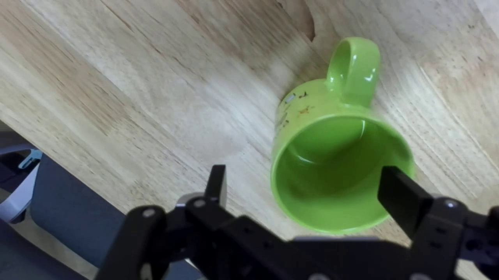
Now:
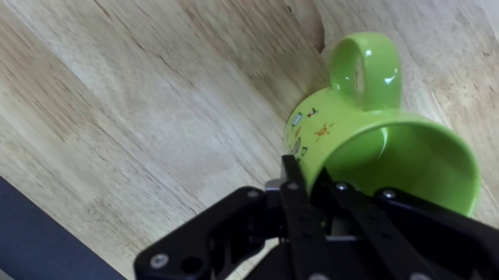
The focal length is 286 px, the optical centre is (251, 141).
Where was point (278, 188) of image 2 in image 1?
on the gripper
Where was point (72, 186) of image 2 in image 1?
[116, 171]
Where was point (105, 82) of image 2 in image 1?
[133, 84]
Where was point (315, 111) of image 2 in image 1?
[306, 94]
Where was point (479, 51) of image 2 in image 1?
[464, 24]
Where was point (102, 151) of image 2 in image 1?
[136, 141]
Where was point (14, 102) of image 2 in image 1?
[65, 106]
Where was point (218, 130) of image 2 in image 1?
[230, 117]
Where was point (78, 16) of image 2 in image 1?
[106, 32]
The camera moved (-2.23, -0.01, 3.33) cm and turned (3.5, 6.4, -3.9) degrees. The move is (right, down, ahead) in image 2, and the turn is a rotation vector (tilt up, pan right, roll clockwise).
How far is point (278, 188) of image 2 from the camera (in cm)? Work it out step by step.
In image 1: it moves with the camera, so can't triangulate
Estimated depth ≈ 13.3 cm
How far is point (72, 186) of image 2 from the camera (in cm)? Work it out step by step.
In image 1: (116, 171)
Lens distortion: small
Corrected for the turn = (116, 171) rotated by (-3.5, -6.4, 3.9) degrees = (71, 180)
Disparity in y = 180 - 186 = -6 px, too small to triangulate
Estimated depth ≈ 25.1 cm
